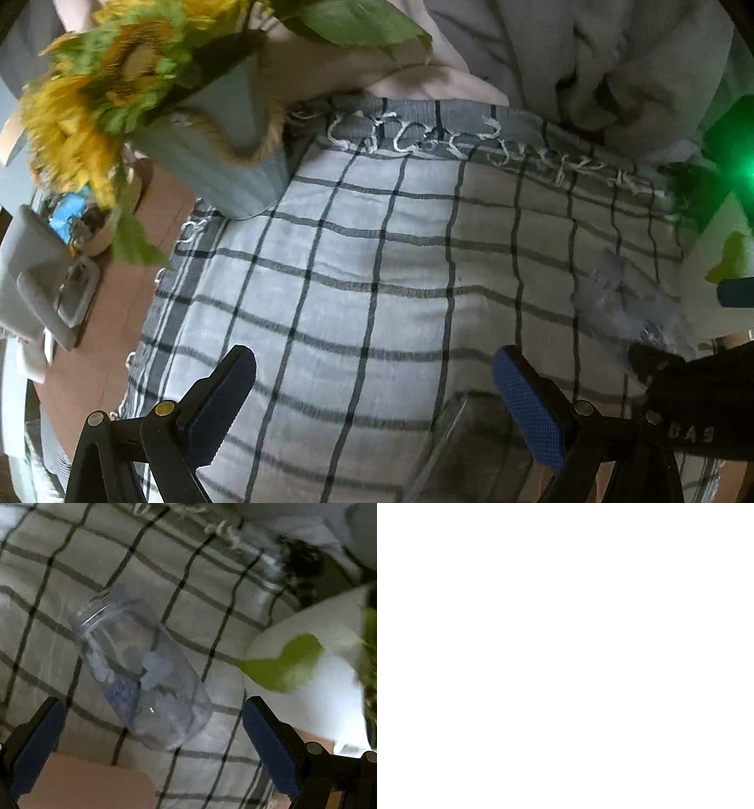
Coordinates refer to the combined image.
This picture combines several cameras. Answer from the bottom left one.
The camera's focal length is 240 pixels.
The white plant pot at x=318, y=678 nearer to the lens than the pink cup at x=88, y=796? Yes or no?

no

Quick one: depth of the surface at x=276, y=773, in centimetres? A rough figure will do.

The camera is 8cm from the surface at x=276, y=773.

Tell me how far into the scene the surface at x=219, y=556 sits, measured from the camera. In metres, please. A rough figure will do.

That's 0.27m.

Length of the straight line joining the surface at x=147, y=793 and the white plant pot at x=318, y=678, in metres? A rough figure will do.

That's roughly 0.16m.

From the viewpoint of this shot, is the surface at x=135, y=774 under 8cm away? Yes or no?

no

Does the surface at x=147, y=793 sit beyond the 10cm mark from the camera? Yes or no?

yes

